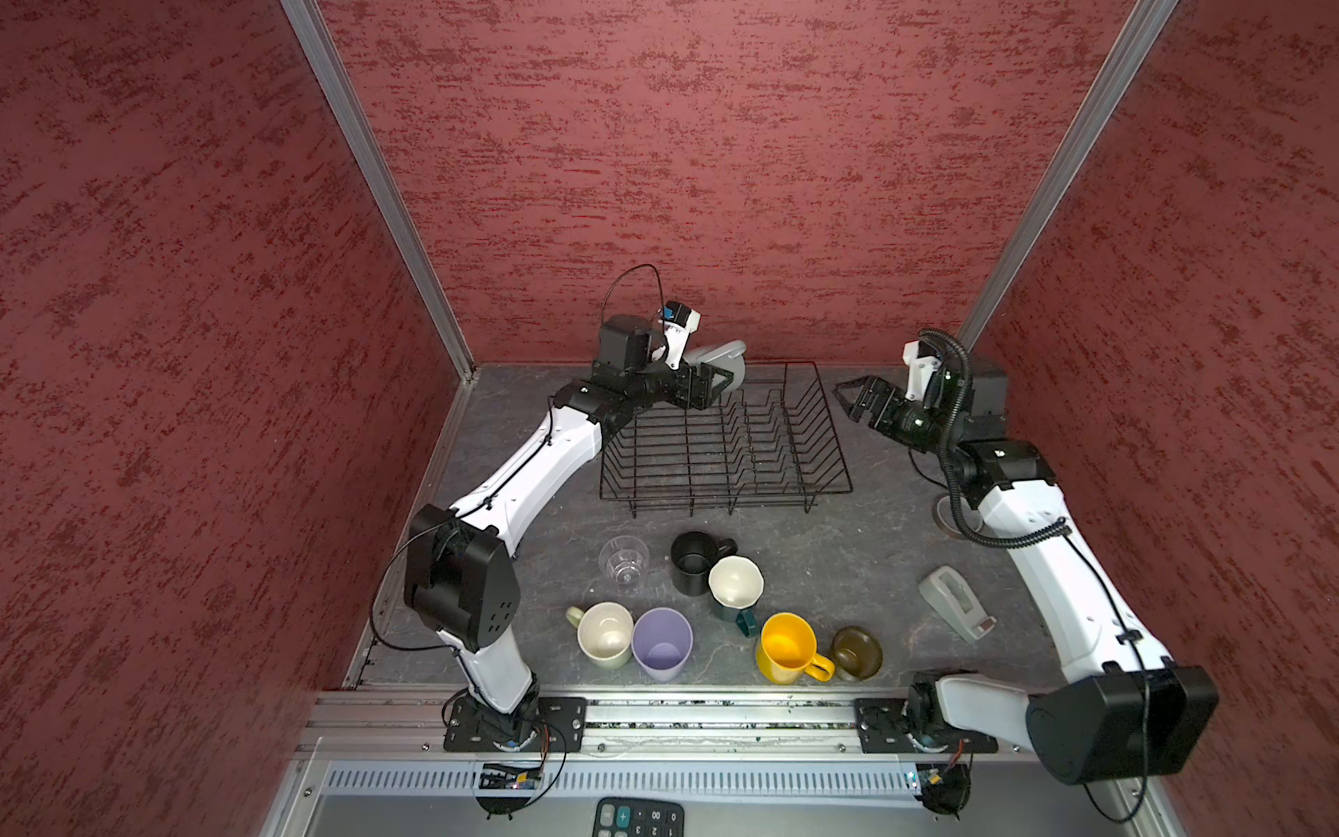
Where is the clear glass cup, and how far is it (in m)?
(624, 561), 0.915 m
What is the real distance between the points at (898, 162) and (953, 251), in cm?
24.8
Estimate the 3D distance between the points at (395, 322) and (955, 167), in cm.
108.1
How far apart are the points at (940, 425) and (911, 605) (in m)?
0.42
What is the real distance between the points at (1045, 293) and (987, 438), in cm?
57.2
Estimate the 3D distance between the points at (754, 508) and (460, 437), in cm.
65.9
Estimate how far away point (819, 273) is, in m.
1.07
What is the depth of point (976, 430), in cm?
57.6
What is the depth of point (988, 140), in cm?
86.9
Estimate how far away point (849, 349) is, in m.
1.24
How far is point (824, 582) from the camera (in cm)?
90.7
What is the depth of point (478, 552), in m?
0.45
